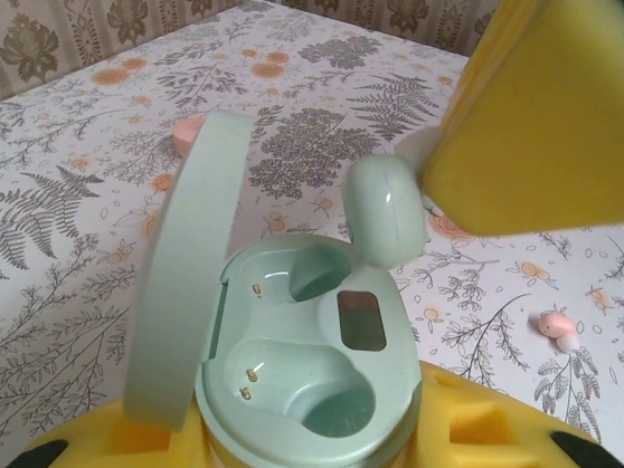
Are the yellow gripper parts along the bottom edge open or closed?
They look open, with a gap between the left and right parts.
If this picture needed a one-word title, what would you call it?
Earbuds
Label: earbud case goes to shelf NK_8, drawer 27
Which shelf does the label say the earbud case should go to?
The label says it should go to shelf NK_8.
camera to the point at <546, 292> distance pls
31.1 cm
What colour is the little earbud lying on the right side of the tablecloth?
Pale pink
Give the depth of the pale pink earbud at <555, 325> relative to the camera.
27.7 cm
